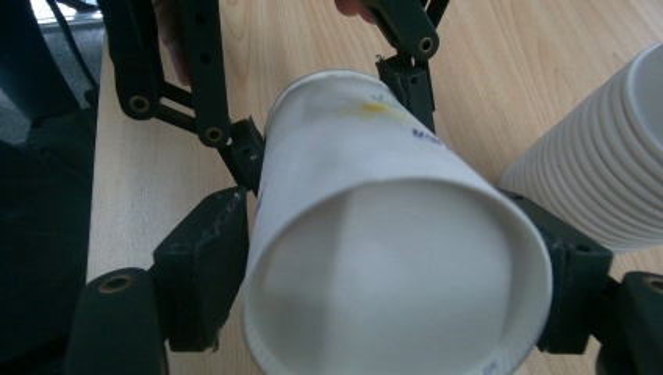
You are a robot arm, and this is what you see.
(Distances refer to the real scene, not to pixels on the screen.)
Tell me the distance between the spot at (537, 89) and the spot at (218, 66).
243 millimeters
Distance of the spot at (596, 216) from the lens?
148 millimeters
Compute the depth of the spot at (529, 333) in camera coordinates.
69 millimeters
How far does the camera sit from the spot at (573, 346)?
73 millimeters
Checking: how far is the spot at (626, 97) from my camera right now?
124 millimeters
